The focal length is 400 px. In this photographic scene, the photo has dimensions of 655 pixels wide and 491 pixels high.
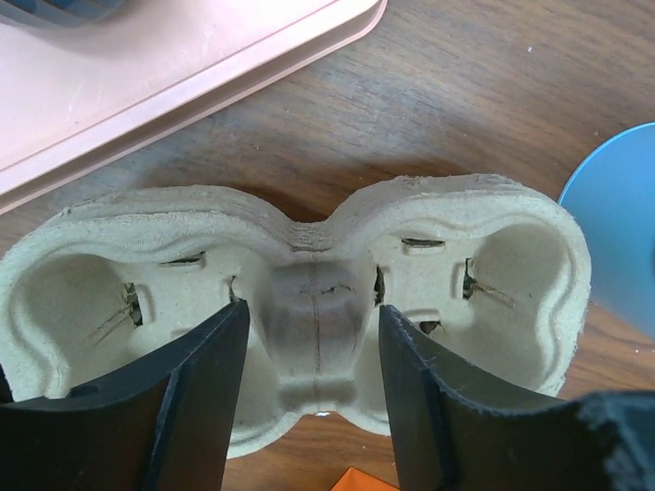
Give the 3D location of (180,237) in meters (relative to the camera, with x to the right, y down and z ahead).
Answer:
(-0.049, -0.004, 0.126)

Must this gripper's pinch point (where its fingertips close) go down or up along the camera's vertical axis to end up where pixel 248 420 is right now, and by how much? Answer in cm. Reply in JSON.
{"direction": "down", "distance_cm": 4.6}

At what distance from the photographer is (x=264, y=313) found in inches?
5.94

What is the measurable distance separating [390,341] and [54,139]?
16.3 centimetres

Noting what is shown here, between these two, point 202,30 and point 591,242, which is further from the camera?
point 591,242

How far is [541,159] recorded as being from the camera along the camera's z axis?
0.21m

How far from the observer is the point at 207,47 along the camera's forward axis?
0.527 ft

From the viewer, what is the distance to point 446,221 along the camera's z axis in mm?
140

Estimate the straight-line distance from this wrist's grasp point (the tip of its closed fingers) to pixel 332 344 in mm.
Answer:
14

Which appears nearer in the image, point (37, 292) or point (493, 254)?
point (37, 292)

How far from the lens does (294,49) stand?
0.485 feet

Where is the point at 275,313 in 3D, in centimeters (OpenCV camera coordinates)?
(-2.1, 2.4, 14.6)

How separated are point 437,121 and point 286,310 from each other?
12.2 centimetres

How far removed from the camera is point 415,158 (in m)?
0.20

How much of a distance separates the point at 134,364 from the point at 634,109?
0.25m

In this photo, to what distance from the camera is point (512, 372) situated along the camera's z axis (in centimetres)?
17.7

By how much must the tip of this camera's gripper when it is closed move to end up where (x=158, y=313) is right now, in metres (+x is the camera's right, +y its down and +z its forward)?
(-0.072, 0.005, 0.032)

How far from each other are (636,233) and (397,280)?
0.336ft

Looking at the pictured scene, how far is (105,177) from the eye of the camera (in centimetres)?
19.2

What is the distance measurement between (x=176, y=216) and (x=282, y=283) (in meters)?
0.04

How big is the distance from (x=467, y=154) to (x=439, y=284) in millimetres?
68

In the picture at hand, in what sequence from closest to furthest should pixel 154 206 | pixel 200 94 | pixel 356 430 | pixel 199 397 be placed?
1. pixel 199 397
2. pixel 154 206
3. pixel 200 94
4. pixel 356 430

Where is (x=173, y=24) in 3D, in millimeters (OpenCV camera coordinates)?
(-64, -89, 157)

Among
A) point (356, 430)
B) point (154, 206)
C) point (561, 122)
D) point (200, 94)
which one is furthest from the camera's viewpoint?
point (356, 430)

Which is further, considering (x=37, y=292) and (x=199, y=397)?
(x=37, y=292)

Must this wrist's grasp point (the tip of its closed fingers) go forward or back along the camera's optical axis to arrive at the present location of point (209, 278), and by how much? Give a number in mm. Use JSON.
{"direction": "forward", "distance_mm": 29}

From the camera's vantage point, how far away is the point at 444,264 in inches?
7.55
